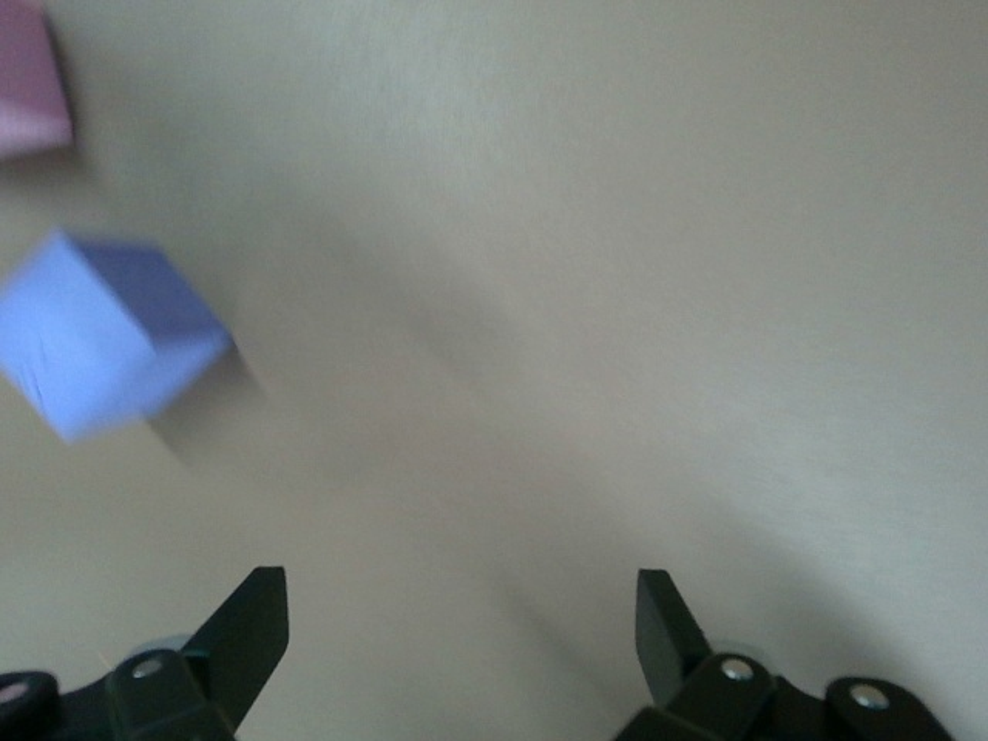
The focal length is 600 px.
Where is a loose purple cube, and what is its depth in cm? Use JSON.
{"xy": [101, 332], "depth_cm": 23.9}
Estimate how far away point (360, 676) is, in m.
0.319
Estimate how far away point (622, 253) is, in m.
0.274
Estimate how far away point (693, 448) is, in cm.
28.3
